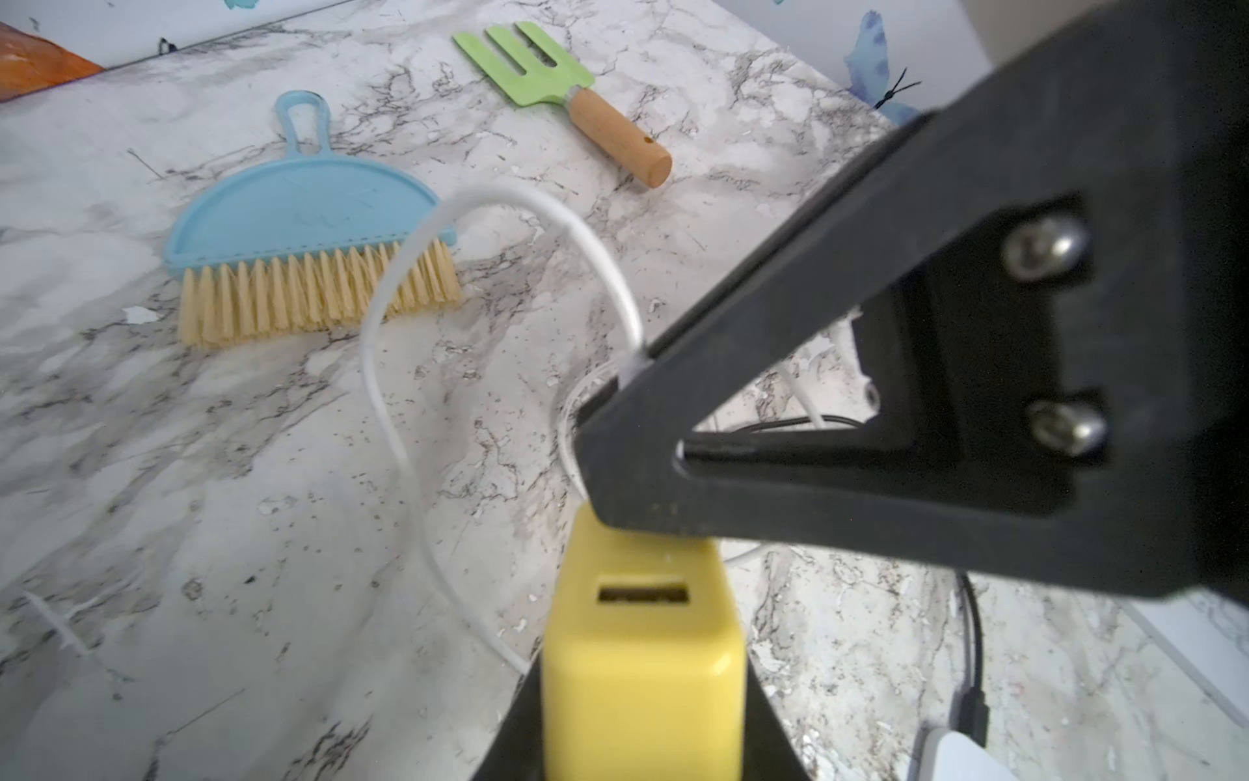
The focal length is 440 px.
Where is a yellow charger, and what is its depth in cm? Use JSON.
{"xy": [644, 649], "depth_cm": 5.5}
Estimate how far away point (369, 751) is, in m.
0.147
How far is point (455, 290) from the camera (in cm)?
22.1
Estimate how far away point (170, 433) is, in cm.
17.3
